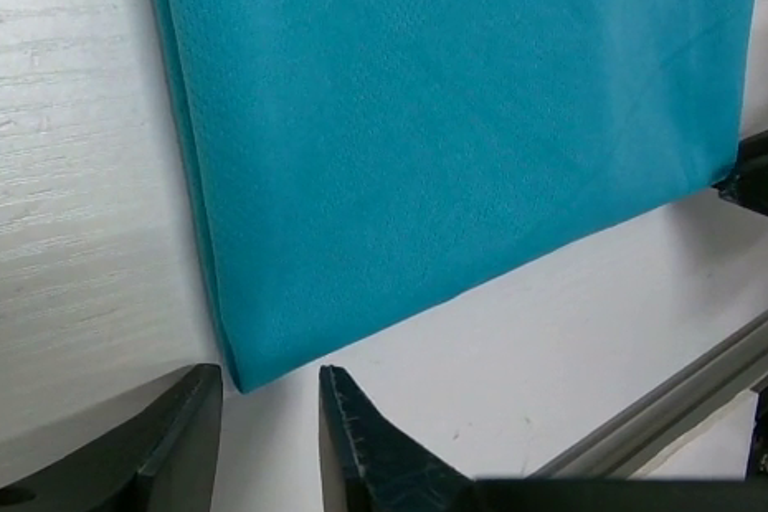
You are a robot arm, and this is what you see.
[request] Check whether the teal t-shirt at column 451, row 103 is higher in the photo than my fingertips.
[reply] Yes.
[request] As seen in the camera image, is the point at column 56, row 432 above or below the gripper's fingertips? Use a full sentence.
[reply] In the camera image, the point at column 56, row 432 is below the gripper's fingertips.
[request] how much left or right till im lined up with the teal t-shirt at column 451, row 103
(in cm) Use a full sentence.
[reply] The horizontal offset in the image from the tool tip to the teal t-shirt at column 451, row 103 is 4.8 cm right.
